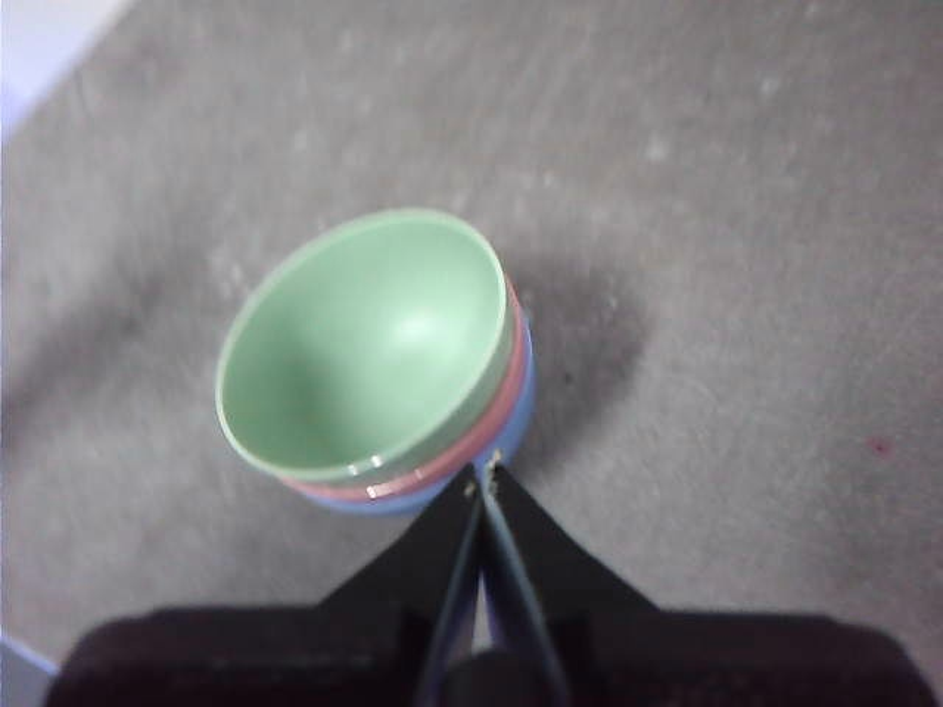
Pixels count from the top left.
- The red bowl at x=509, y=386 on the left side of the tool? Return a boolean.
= false
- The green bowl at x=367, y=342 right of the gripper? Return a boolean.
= false
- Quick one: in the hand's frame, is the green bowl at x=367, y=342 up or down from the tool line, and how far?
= down 6.3 cm
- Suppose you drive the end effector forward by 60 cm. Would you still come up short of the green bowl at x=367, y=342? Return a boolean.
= false
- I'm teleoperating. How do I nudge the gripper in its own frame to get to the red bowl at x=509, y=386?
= right 1.2 cm / down 5.2 cm / forward 16.1 cm
